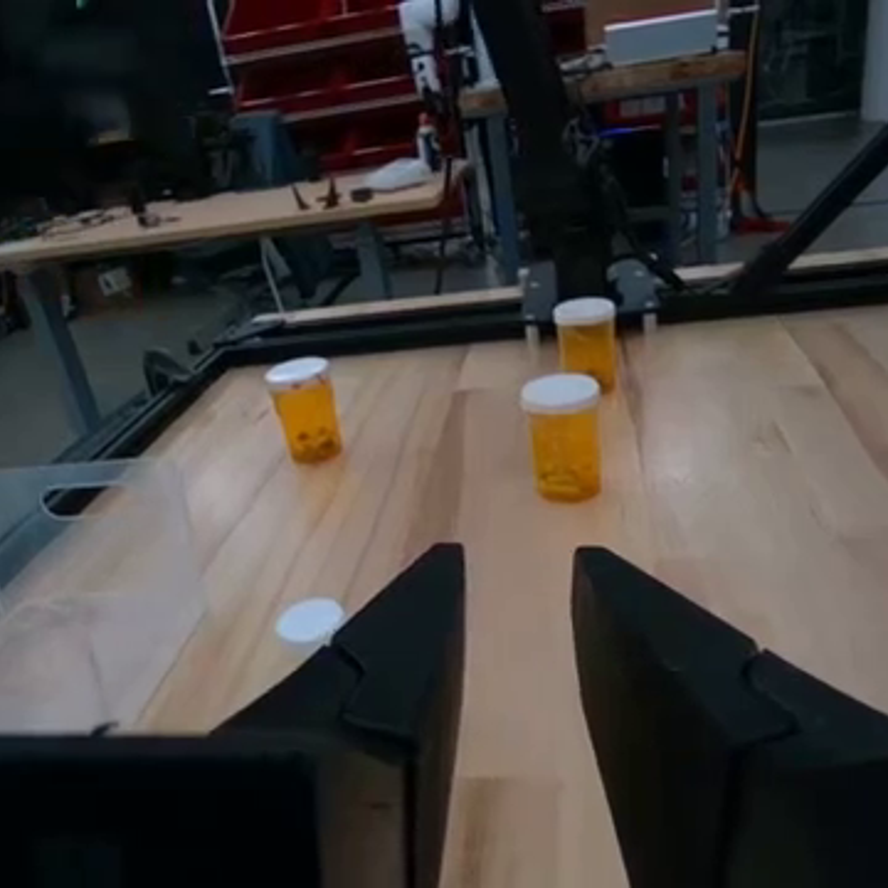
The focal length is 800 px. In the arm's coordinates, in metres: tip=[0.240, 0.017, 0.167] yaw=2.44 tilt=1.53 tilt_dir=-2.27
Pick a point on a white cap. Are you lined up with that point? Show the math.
White cap: at (566, 393)
Going straight down, the gripper lands: below the image
Gap right in the image ≈ 0.039 m
Gap up in the image ≈ 0.343 m
Image right, in the arm's axes = (cos(yaw), sin(yaw)) = (cos(2.44), sin(2.44)) = (-0.764, 0.645)
Image up, in the arm's axes = (-sin(yaw), cos(yaw)) = (-0.645, -0.764)
Move = gap right * image right + gap up * image up = 0.039 * (-0.764, 0.645) + 0.343 * (-0.645, -0.764) = (-0.251, -0.237) m
Goal = tip + move = (0.240, 0.017) + (-0.251, -0.237) = (-0.011, -0.220) m
Distance to move = sqrt((-0.251)^2 + (-0.237)^2) = 0.345 m
Lined up (within 0.02 m)? 0.345 >= 0.02, so no
